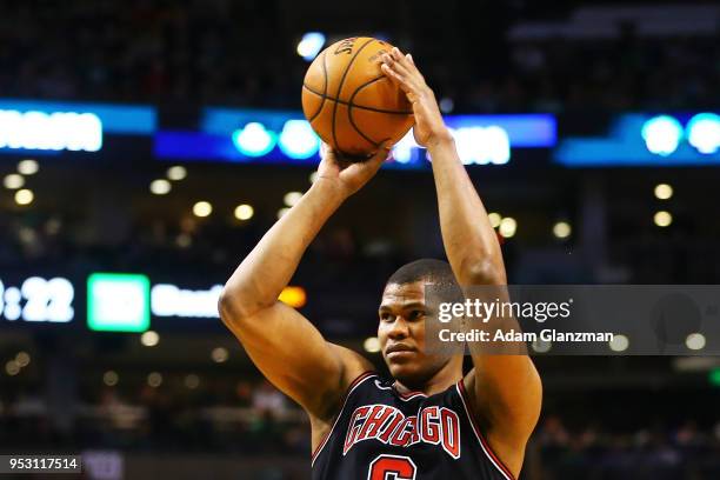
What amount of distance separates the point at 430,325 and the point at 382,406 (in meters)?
0.29

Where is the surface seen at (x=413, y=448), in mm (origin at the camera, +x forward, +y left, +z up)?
(5989, -155, -607)

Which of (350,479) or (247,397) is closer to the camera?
(350,479)

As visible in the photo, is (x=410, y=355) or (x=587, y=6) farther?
(x=587, y=6)

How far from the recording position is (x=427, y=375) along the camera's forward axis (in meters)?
6.35

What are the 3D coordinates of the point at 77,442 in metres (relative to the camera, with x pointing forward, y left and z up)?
(28.84, 3.96, -2.84)

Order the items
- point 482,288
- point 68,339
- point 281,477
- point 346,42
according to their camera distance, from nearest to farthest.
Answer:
point 482,288, point 346,42, point 281,477, point 68,339

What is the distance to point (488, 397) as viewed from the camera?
5882 mm

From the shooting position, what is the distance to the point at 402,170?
32.8m

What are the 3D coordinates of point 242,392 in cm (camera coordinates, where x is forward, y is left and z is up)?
(3717, 211, -275)

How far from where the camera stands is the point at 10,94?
102 feet

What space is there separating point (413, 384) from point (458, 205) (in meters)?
0.87

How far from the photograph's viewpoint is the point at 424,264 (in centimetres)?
646

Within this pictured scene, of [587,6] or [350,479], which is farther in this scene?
[587,6]

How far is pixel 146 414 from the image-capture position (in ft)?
99.4

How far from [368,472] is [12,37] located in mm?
29605

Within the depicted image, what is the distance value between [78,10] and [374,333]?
8.58 metres

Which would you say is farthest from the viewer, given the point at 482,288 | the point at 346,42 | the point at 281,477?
the point at 281,477

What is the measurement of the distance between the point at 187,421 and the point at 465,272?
2465cm

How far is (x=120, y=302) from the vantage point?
30.0 metres

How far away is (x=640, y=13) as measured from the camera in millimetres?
37093

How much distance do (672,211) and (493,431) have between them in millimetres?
30257

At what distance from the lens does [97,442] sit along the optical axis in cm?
2925
